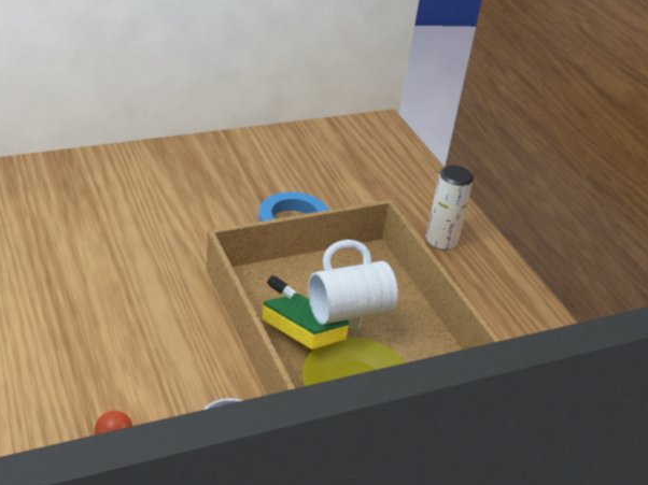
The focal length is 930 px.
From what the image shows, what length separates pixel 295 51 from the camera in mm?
1671

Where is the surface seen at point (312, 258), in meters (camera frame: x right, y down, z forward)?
(-0.017, 0.025, 1.444)

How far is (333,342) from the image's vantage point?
1261 millimetres

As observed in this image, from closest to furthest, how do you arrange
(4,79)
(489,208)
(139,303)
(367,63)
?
(139,303), (4,79), (367,63), (489,208)

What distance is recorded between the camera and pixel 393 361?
1.266 metres

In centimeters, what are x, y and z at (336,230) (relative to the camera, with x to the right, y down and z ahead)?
(1.9, -1.8, 144.8)

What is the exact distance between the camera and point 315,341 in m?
1.234

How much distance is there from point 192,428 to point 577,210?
4.328 ft

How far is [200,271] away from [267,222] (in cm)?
12.5

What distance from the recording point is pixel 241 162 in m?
1.636

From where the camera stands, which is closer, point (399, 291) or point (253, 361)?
point (253, 361)

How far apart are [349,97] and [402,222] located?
0.439 metres

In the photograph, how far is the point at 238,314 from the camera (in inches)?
50.34

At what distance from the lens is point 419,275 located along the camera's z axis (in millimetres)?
1403

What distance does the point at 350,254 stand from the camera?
1.462 meters

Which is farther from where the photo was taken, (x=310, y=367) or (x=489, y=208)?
(x=489, y=208)

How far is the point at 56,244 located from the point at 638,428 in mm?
1055
